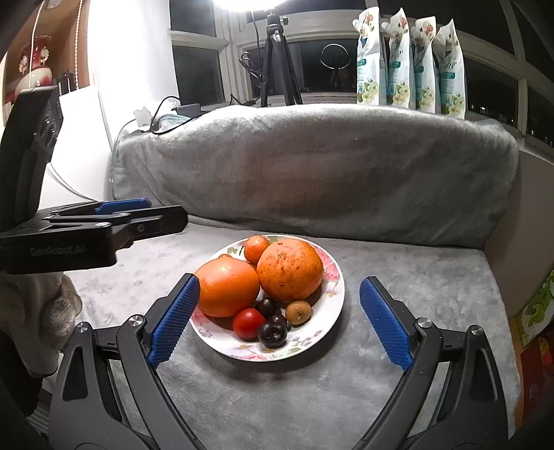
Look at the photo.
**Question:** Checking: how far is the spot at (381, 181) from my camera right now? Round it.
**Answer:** 0.26 m.

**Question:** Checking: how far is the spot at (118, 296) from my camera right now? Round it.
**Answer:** 0.26 m.

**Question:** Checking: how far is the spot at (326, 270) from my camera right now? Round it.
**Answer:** 0.24 m.

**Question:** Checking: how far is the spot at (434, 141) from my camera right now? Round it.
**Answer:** 0.20 m.

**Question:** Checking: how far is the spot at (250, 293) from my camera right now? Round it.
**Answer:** 0.21 m.

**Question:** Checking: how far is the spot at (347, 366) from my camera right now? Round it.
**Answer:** 0.16 m.

